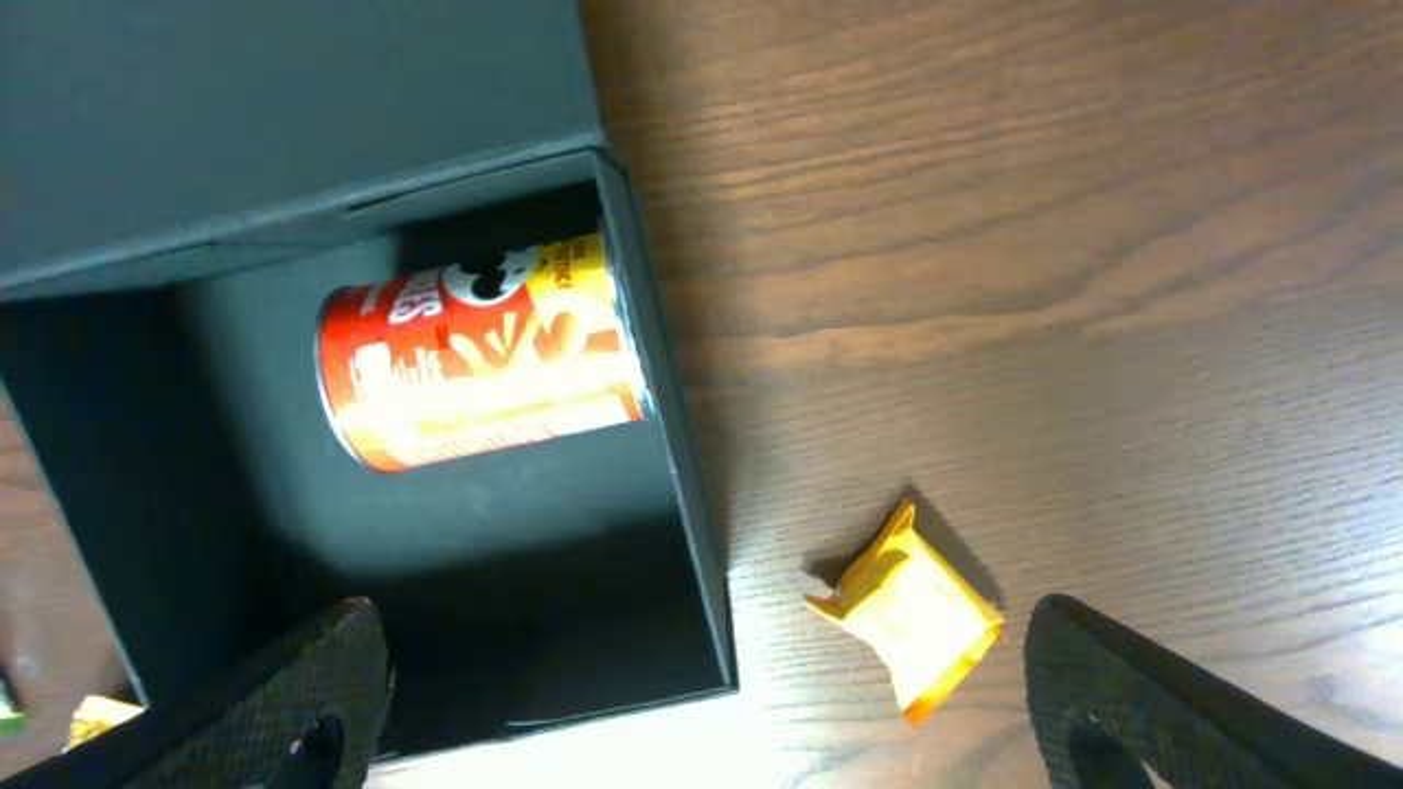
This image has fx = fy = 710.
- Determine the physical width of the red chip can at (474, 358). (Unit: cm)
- 6.2 centimetres
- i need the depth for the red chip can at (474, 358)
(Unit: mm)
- 222 millimetres
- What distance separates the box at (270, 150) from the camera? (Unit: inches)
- 8.3 inches
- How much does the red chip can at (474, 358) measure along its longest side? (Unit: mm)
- 98 millimetres
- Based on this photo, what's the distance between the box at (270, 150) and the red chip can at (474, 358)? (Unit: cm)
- 8.5 centimetres
